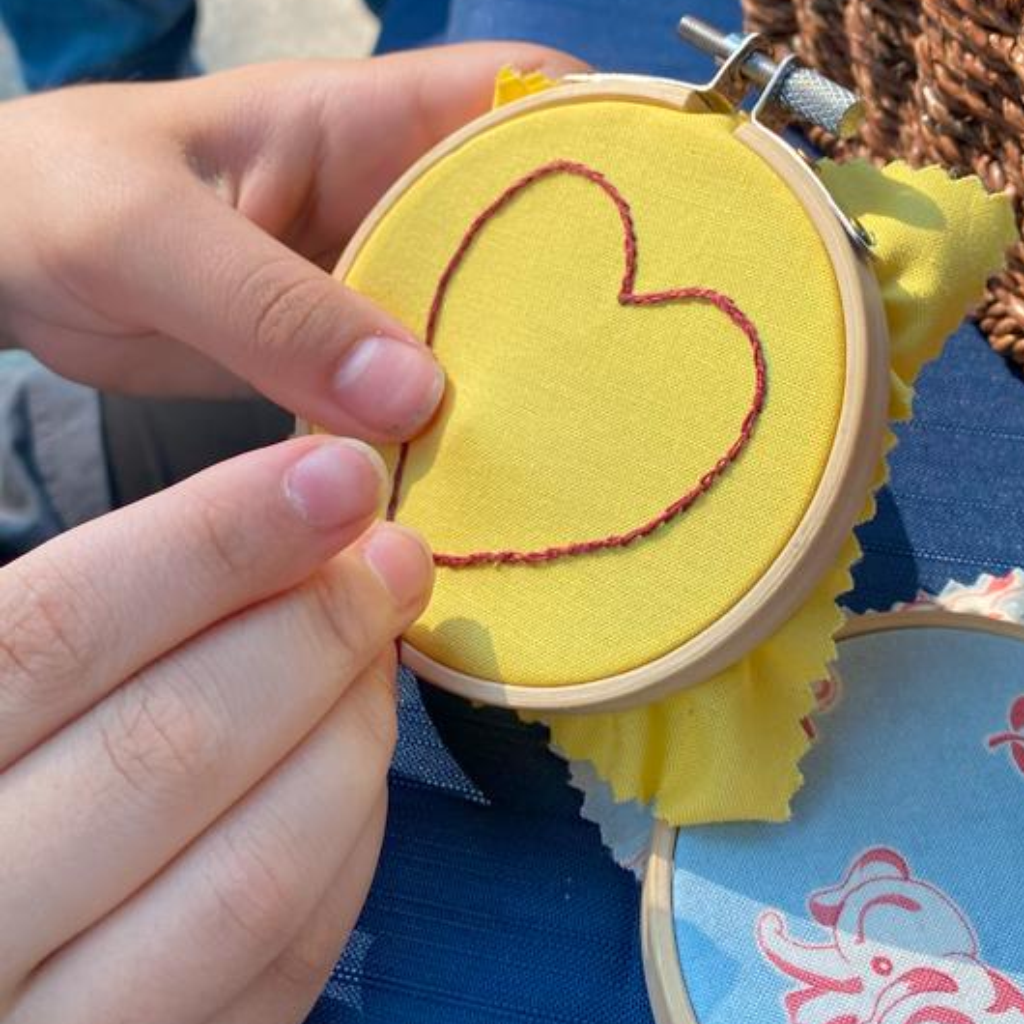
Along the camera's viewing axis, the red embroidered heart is 30.2 cm out.
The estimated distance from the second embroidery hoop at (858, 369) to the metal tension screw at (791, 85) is 5.2 cm.
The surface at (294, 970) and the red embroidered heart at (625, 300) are 12.2 cm apart.
